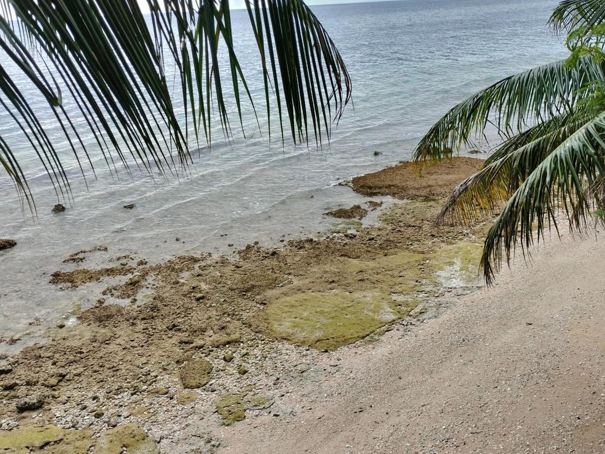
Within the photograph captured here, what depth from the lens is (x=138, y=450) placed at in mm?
6096

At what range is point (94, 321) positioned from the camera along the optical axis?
913 centimetres

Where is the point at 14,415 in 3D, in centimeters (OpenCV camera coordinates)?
(-382, 250, 686)

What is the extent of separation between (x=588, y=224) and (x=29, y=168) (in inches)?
730

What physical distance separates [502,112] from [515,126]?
47.2 feet

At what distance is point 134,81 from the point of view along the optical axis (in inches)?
39.0

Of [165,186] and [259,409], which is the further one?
[165,186]

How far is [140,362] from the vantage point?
7.81 metres

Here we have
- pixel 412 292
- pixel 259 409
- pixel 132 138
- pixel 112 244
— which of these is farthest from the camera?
pixel 112 244

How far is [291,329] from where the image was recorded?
8407mm

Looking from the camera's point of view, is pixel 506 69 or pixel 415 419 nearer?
pixel 415 419

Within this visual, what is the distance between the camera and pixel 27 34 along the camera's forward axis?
105 cm

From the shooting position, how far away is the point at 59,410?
689 centimetres

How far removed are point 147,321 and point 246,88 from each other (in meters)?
8.49

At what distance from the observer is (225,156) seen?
2036 cm

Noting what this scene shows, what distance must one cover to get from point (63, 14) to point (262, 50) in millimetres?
456

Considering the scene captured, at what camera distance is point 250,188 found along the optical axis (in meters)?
16.4

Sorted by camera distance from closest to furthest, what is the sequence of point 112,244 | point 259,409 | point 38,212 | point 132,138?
1. point 132,138
2. point 259,409
3. point 112,244
4. point 38,212

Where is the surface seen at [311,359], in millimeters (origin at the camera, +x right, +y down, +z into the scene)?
(116, 1887, 7610)

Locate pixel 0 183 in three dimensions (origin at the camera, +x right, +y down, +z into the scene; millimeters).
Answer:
(-10727, -1557, 18265)

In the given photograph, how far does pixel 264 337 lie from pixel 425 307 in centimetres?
265

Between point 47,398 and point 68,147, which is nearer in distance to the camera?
point 47,398

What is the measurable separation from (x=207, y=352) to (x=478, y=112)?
5057 millimetres
